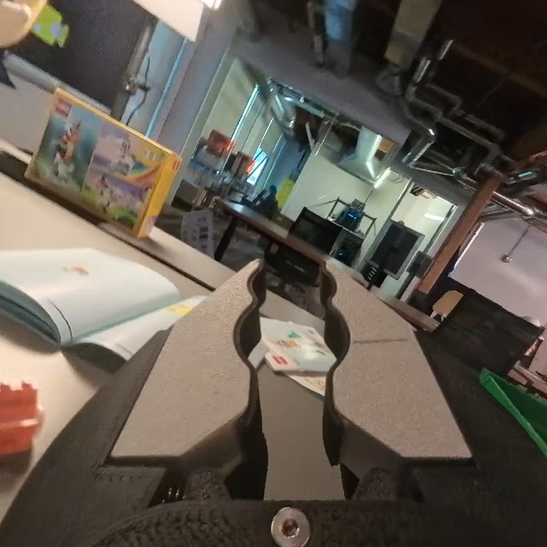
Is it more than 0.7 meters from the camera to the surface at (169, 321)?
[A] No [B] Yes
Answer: A
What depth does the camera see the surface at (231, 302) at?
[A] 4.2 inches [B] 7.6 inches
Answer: A
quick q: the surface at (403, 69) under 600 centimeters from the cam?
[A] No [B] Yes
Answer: B
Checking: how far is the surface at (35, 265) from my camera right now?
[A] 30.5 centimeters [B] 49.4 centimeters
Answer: A
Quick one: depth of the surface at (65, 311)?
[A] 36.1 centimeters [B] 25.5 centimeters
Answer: B
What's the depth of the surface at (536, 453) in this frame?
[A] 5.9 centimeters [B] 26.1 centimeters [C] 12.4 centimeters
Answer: A
